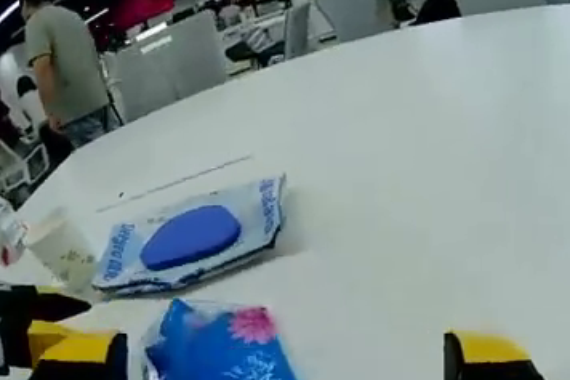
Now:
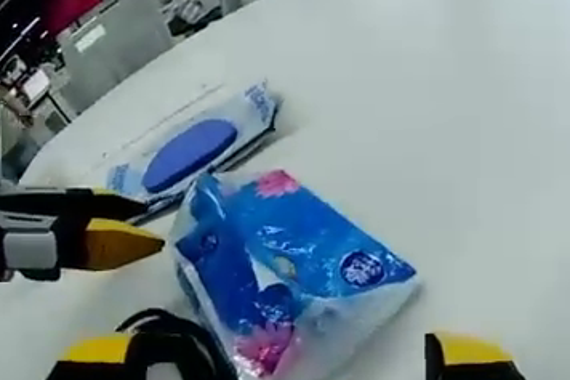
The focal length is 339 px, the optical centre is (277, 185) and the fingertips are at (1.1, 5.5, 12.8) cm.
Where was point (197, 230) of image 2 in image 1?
[164, 346]
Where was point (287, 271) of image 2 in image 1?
out of view
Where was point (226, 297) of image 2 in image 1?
out of view
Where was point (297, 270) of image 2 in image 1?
out of view
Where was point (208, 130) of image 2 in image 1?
[214, 220]
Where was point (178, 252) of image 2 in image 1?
[146, 355]
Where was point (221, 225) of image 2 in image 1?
[182, 357]
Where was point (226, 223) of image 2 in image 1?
[187, 356]
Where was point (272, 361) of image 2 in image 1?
out of view
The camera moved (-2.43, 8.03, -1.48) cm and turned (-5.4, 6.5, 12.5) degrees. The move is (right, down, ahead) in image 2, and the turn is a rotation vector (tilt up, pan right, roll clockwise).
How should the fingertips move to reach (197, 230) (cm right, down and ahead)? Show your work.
In image 1: (164, 346)
Lens distortion: too large to triangulate
Depth by eye ≈ 21.2 cm
Right of the camera = (x − centre x) × depth ÷ focal length = (197 − 277) × 21.2 ÷ 339 = -5.0 cm
Down from the camera = (y − centre y) × depth ÷ focal length = (230 − 185) × 21.2 ÷ 339 = 2.8 cm
From the fingertips = (right, down, depth) − fingertips = (-5.0, 2.8, 21.2) − (1.1, 5.5, 12.8) = (-6.1, -2.7, 8.4) cm
Between the fingers? no
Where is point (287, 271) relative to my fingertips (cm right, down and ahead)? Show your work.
In image 1: out of view, so can't triangulate
Depth by eye ≈ 16.1 cm
Right of the camera = (x − centre x) × depth ÷ focal length = (287 − 277) × 16.1 ÷ 339 = 0.5 cm
Down from the camera = (y − centre y) × depth ÷ focal length = (271 − 185) × 16.1 ÷ 339 = 4.1 cm
From the fingertips = (right, down, depth) − fingertips = (0.5, 4.1, 16.1) − (1.1, 5.5, 12.8) = (-0.6, -1.4, 3.3) cm
Between the fingers? no
